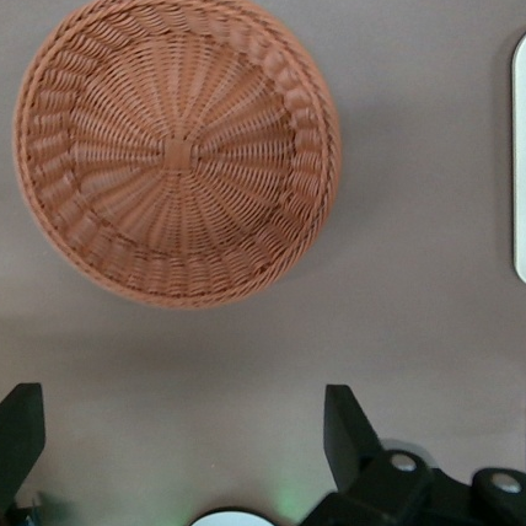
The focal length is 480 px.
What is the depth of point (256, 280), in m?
0.463
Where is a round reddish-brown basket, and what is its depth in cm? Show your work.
Location: (177, 137)
Opposite edges: (58, 25), (294, 261)
Size in the image = sqrt((294 - 58)^2 + (261 - 25)^2) = 334 px
Physical size ≈ 28.7 cm
Distance from the camera = focal length * physical size / size in the image = 480 * 28.7 / 334 = 41.2 cm
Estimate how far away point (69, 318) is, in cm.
55.8
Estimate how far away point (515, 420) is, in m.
0.579
